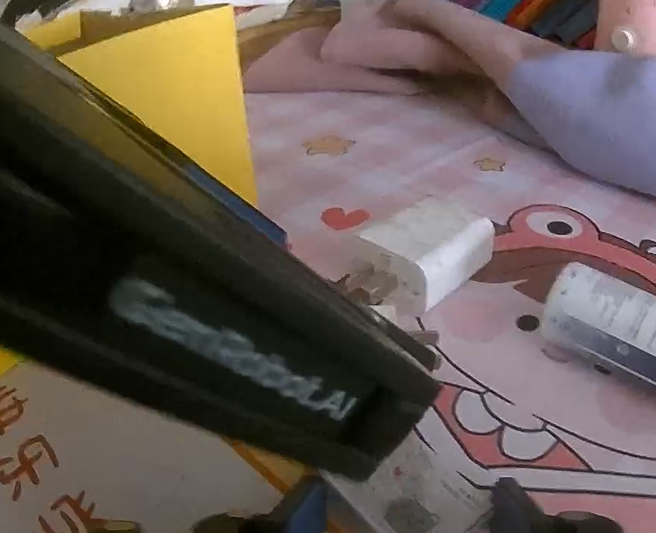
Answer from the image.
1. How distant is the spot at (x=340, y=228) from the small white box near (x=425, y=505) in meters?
0.170 m
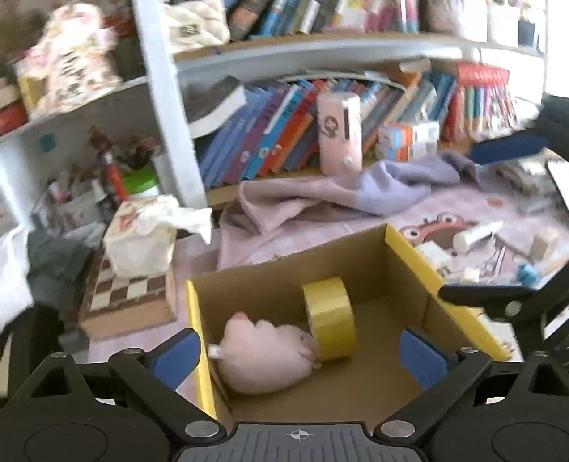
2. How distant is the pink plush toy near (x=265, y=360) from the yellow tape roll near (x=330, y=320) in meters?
0.077 m
